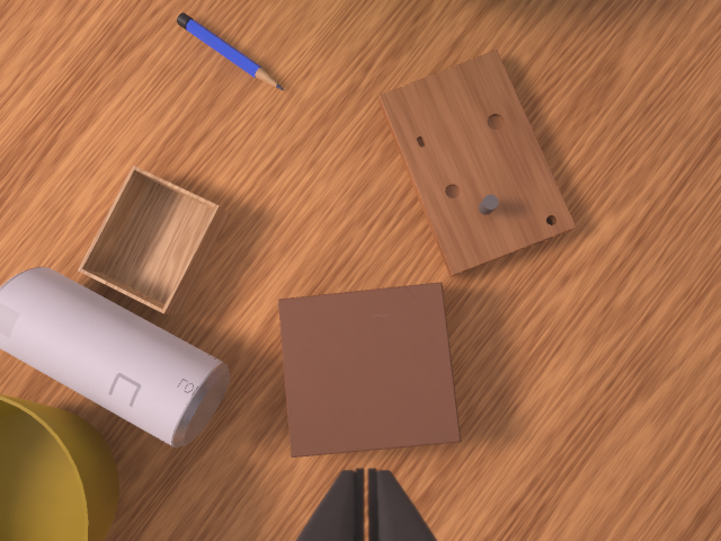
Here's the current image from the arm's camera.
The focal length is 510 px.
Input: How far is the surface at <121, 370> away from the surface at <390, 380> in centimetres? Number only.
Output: 15
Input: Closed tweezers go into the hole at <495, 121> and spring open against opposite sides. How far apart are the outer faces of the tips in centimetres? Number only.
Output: 1
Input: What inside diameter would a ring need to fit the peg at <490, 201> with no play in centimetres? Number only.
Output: 1
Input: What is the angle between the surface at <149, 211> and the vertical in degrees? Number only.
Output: 90
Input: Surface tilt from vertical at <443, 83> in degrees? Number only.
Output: 90
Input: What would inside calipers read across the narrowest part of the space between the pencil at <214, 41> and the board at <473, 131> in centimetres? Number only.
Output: 6
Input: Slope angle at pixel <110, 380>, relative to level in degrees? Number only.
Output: 9
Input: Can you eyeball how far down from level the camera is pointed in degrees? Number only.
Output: 83
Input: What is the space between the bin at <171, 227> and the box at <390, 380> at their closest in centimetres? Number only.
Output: 6
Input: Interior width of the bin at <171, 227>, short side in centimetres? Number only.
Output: 6
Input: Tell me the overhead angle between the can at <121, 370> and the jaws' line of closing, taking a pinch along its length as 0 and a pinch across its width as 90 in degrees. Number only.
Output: 28
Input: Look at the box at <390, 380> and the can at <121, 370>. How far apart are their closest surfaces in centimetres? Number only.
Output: 3
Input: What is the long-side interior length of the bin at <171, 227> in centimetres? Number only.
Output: 7
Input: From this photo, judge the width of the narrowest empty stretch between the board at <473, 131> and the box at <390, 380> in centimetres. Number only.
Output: 1
